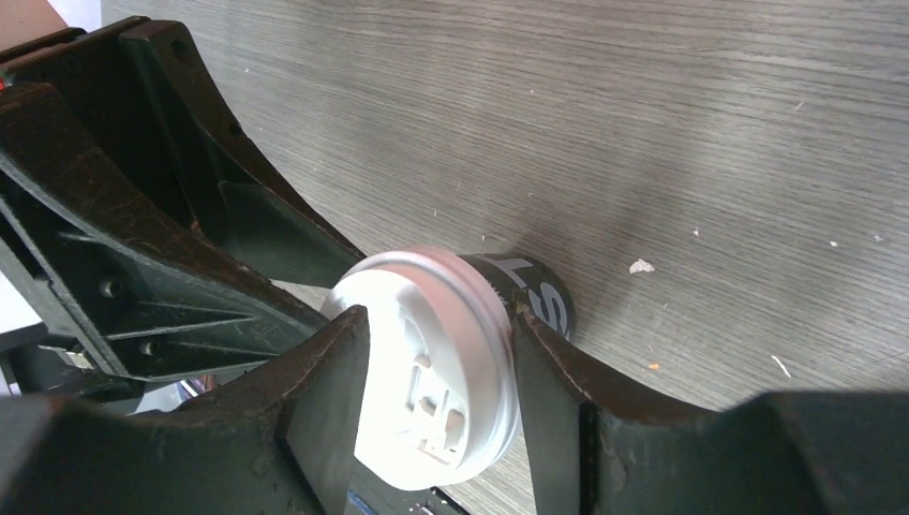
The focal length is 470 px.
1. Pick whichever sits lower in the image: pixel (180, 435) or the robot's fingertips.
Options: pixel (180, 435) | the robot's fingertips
pixel (180, 435)
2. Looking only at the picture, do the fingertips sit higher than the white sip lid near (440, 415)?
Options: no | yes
yes
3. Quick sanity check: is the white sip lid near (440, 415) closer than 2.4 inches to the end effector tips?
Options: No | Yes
Yes
